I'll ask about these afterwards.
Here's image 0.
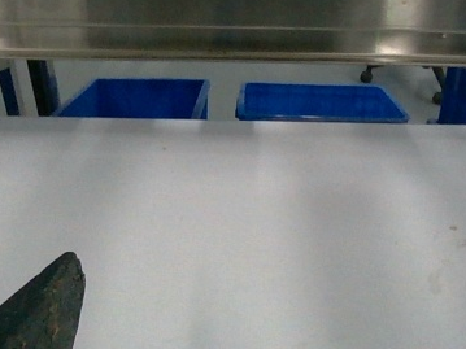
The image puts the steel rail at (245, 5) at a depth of 45.8 cm.
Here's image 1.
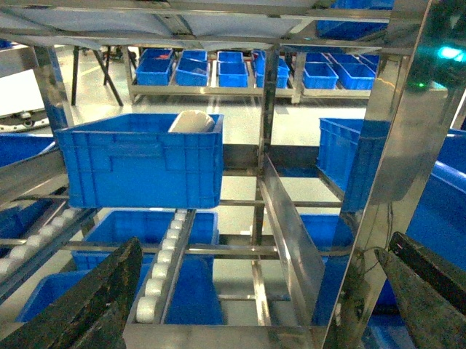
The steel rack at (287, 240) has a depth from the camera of 53.7 cm.
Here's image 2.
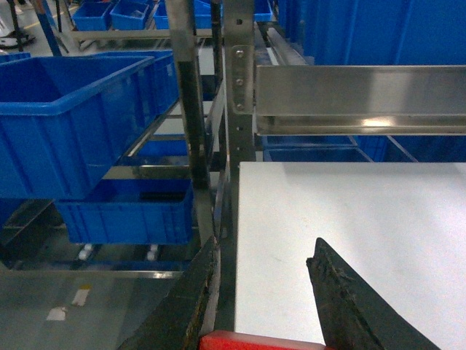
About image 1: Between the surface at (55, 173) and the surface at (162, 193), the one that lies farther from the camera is the surface at (55, 173).
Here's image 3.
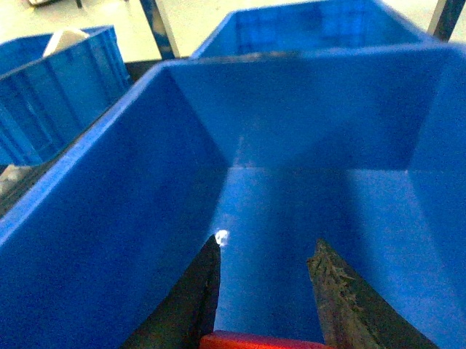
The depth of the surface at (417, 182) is 36.6 cm.
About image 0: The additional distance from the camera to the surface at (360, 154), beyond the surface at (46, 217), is 7.9 cm.
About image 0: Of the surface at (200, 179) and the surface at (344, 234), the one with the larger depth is the surface at (200, 179).
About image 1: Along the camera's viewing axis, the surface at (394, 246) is 10.6 cm out.
